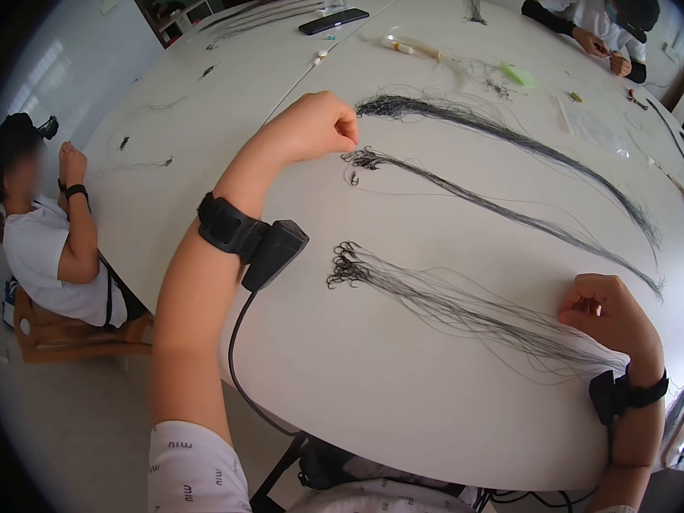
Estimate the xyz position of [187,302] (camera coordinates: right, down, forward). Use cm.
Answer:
(-13.7, 4.0, 20.0)

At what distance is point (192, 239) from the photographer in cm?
19.8

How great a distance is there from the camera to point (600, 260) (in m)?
0.20

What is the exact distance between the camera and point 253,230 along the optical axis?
215mm

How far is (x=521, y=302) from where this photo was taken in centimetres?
21.6

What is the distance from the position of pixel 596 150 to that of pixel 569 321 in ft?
0.97

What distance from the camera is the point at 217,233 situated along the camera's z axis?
0.19 m

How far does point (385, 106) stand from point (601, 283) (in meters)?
0.34

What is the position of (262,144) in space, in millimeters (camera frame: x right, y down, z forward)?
(-66, -90, 190)

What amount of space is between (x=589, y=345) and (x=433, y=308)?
0.657ft

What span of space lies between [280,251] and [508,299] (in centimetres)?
22.2

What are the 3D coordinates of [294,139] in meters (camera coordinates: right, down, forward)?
(-0.042, -0.099, 0.204)

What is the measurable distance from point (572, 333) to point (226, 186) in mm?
368

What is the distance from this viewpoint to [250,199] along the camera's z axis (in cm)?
20.0

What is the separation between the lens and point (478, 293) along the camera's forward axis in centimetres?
22.9

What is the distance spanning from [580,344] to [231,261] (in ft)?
1.22

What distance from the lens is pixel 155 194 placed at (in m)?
0.35

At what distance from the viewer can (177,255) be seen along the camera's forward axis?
0.20 metres
